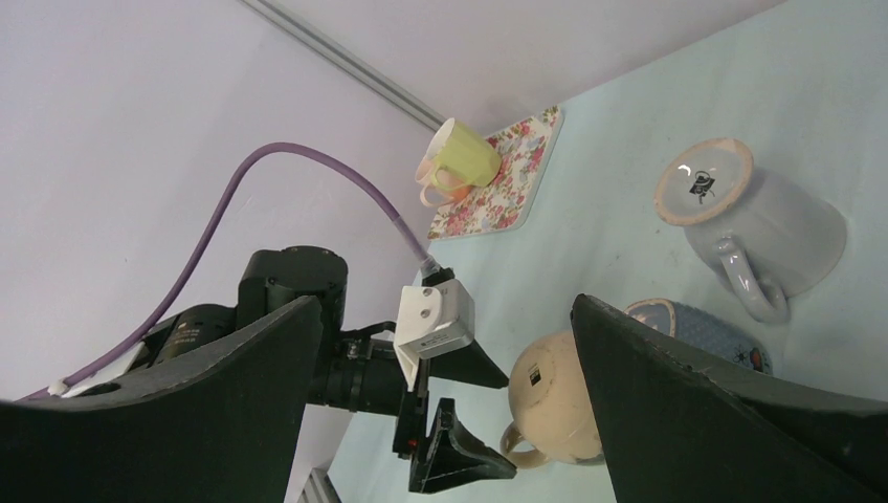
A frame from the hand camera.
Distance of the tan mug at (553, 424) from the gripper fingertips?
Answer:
The tan mug at (553, 424) is 21.4 cm away.
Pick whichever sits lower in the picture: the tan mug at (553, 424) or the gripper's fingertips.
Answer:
In the picture, the tan mug at (553, 424) appears lower than the gripper's fingertips.
